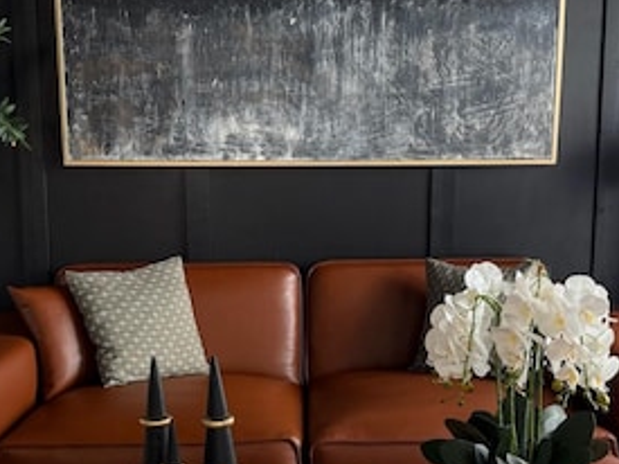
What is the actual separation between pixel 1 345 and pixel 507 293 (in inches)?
69.4

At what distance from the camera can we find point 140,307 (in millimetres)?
3198

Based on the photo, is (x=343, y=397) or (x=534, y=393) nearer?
(x=534, y=393)

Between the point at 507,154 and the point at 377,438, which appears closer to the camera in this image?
the point at 377,438

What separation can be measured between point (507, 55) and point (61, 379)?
196 cm

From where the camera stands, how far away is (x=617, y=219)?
12.4ft

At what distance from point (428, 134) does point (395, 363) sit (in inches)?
34.4

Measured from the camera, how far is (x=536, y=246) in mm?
3796

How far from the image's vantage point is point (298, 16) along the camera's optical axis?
3663mm

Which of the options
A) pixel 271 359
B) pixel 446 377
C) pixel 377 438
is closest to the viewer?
pixel 446 377

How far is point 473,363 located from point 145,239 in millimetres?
2134

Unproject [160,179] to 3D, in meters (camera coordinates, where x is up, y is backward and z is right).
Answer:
(0.19, -3.73, -0.55)

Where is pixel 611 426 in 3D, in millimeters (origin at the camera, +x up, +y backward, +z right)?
(-564, -2843, 872)

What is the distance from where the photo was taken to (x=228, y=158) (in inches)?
146

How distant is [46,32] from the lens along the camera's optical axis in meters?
3.68

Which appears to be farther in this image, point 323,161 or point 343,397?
point 323,161

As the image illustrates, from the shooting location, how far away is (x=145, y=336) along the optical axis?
3.17m

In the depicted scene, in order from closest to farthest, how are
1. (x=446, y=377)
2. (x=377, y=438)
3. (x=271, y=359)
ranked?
(x=446, y=377) < (x=377, y=438) < (x=271, y=359)

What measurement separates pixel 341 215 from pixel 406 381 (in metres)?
0.84

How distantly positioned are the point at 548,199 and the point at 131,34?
1657 mm

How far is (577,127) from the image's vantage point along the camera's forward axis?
377cm

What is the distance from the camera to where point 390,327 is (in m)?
3.45

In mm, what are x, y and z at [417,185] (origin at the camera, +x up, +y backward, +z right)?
(170, -3769, 407)
